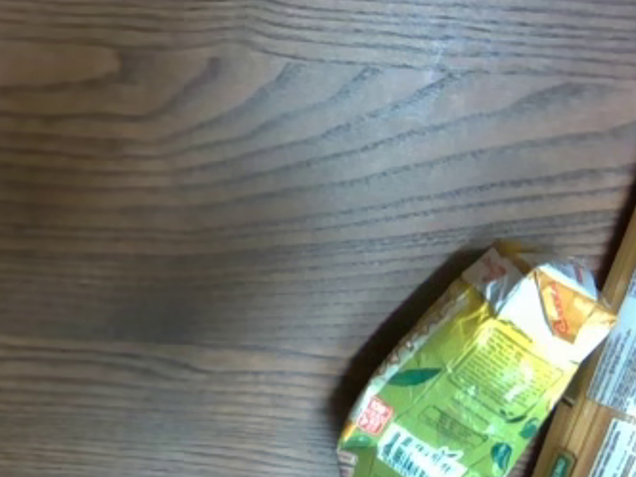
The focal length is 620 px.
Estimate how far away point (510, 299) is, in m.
0.233
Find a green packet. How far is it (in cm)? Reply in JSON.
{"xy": [464, 389], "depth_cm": 24.5}
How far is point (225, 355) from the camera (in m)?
0.288
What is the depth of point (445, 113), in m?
0.253
